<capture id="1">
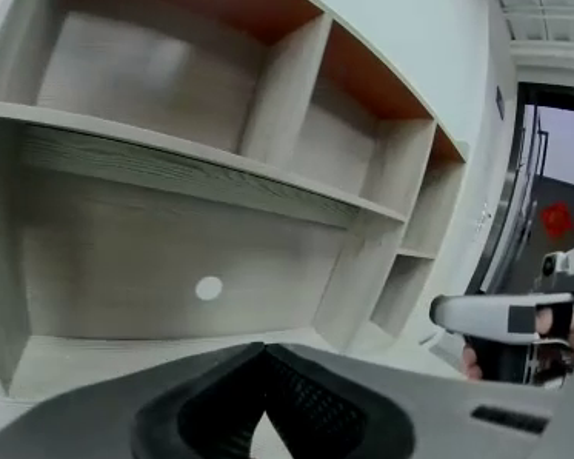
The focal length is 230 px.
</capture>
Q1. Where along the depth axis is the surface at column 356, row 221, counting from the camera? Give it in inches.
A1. around 21.0 in

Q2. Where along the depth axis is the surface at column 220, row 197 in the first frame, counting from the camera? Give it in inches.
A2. around 13.6 in

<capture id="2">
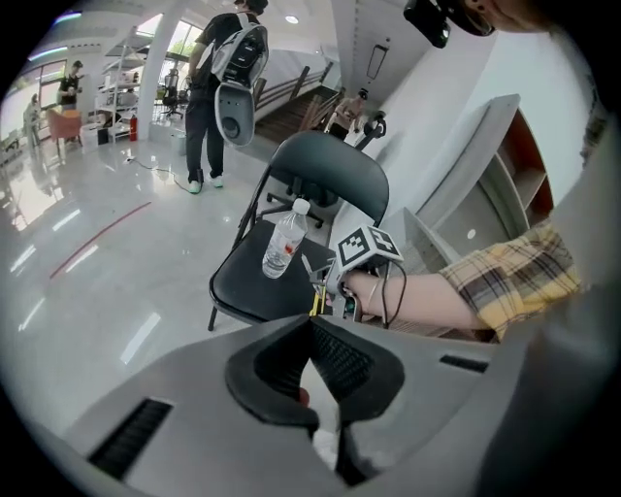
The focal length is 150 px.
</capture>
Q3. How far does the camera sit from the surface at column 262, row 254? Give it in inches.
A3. around 17.7 in

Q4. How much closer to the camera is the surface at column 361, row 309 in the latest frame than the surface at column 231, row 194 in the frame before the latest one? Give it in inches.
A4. 4.9 in

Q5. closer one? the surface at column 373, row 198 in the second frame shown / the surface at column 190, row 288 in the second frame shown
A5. the surface at column 373, row 198 in the second frame shown

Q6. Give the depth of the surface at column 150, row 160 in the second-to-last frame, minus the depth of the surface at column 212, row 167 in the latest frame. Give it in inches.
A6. -34.2 in

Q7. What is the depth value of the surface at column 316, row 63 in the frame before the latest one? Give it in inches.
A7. around 9.2 in

